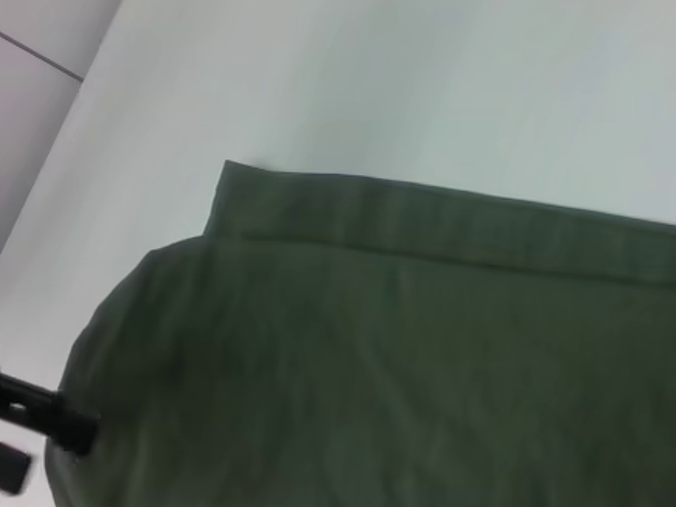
[INFO] estimated depth of the spot at x=389, y=382 (cm): 41
[INFO] the spot at x=203, y=306 ↔ the spot at x=389, y=382 distance (cm): 15
[INFO] distance from camera to the spot at x=189, y=317 (cm): 52
[INFO] more distant: the spot at x=203, y=306 or the spot at x=543, y=113: spot at x=203, y=306
